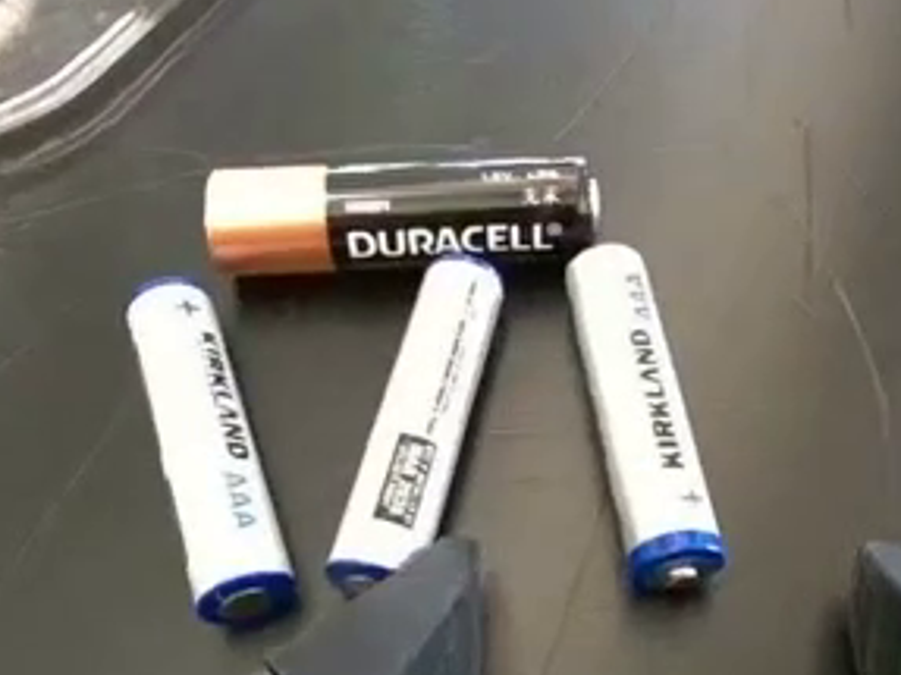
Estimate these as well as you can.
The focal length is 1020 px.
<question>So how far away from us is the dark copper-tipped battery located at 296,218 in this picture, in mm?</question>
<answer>125mm</answer>
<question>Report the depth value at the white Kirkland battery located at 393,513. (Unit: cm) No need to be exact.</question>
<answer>11cm</answer>
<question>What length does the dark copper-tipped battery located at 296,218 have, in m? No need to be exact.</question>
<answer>0.05m</answer>
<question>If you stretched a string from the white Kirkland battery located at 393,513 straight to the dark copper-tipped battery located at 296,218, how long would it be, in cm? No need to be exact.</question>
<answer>4cm</answer>
